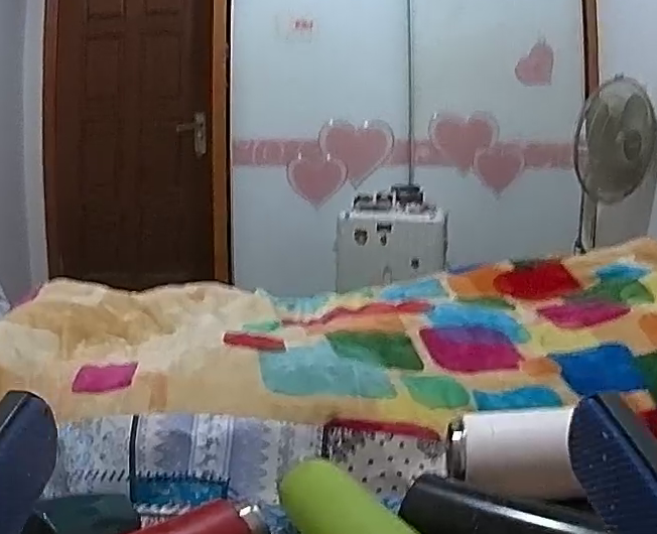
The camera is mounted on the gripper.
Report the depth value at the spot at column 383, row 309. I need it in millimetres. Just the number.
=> 1121
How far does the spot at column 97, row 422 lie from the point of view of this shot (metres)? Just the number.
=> 0.702
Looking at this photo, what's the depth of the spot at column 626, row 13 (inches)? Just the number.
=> 80.7
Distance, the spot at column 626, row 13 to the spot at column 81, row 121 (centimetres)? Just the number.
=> 246.7
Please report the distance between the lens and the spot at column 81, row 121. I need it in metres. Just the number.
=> 2.755
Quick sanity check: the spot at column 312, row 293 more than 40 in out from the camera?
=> Yes.
